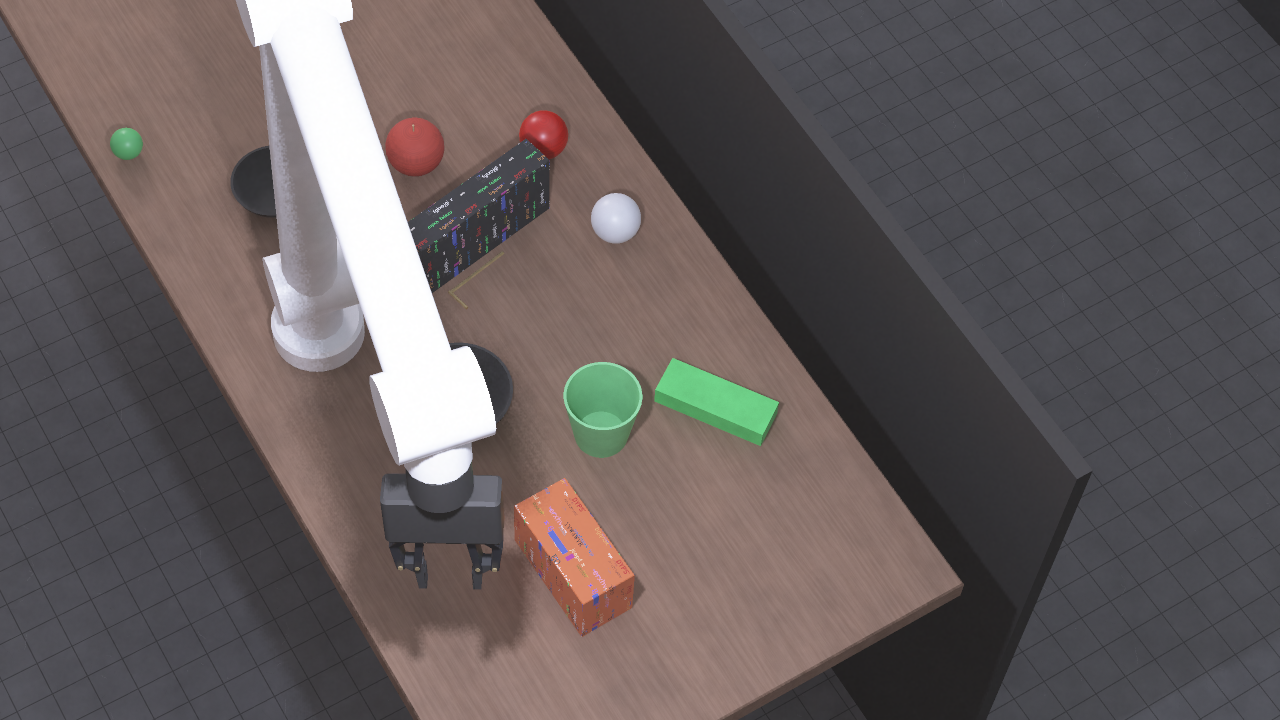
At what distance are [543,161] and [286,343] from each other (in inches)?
13.69

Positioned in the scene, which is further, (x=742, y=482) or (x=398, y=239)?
(x=742, y=482)

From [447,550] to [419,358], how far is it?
0.60m

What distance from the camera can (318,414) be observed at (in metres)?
2.51

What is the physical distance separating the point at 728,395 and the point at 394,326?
711 mm

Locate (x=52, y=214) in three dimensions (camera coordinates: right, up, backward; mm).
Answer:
(-917, 227, -3619)

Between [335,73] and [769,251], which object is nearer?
[335,73]

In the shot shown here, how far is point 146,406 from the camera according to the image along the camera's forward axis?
3448mm

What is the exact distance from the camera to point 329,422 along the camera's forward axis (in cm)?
250.1

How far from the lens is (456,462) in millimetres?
1912

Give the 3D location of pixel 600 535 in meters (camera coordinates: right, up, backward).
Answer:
(-0.040, -0.178, -2.354)

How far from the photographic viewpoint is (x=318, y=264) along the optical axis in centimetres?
235.9

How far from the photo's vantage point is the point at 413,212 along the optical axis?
2647 mm

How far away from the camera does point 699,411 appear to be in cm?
250.4

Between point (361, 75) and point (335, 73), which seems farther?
point (361, 75)

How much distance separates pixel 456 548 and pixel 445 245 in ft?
1.12

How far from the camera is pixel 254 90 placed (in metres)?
2.73
